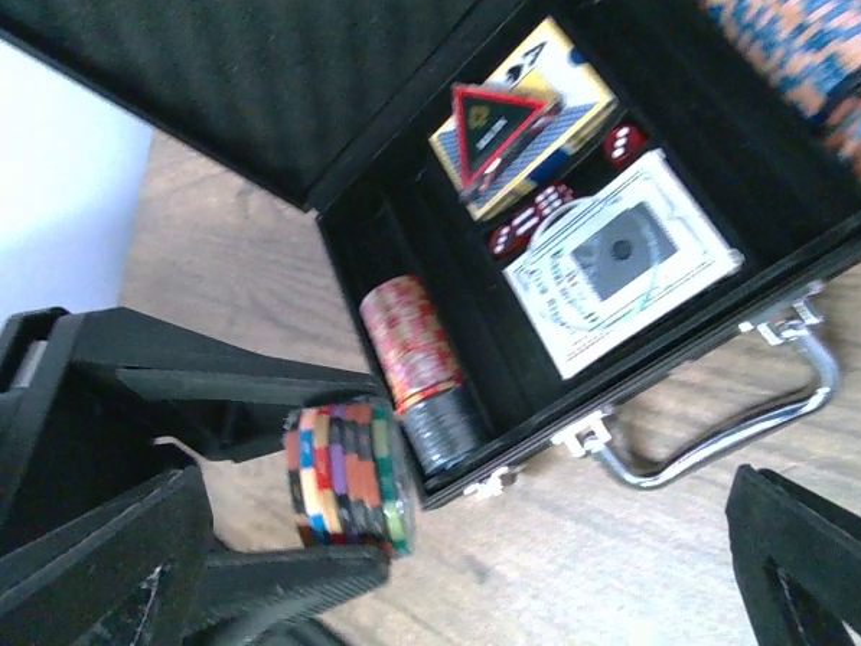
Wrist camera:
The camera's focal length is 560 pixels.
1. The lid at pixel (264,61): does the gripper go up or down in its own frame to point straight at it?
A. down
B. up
B
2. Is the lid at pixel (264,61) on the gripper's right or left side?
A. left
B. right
A
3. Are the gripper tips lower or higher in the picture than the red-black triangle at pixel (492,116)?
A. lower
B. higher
A
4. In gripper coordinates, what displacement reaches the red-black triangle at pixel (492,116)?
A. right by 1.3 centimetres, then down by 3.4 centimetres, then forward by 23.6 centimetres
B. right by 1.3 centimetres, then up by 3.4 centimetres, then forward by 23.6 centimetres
B
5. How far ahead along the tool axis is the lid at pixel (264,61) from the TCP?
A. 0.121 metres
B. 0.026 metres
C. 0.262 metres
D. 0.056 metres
C
